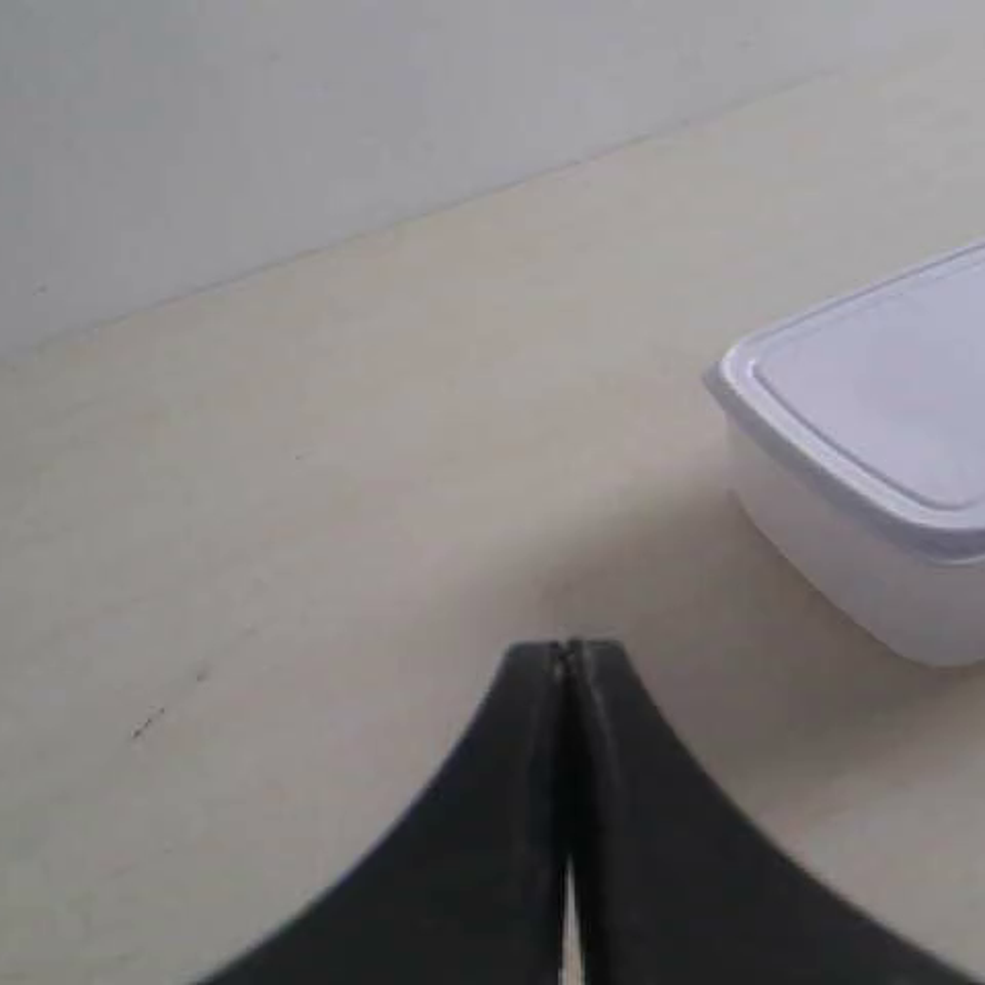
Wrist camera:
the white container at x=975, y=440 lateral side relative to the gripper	right
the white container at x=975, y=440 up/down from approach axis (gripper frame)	down by 1.3in
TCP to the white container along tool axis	7.3in
